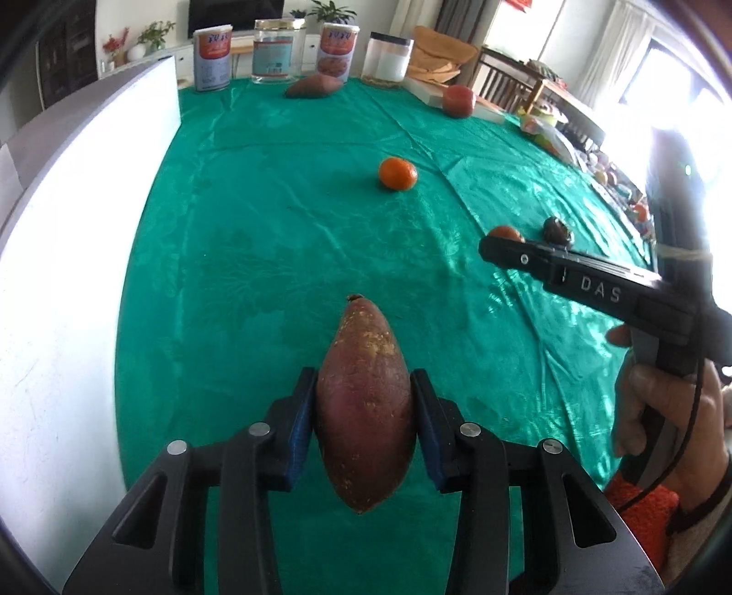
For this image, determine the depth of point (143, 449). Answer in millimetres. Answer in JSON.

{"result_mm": 96}

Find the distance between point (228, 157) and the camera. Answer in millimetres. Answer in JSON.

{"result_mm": 222}

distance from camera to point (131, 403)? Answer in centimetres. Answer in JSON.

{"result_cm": 10.6}

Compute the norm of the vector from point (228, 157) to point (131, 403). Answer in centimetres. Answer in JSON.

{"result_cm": 22.5}

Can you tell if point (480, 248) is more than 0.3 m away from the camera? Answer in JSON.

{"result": false}

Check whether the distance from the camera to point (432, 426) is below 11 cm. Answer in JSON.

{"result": true}

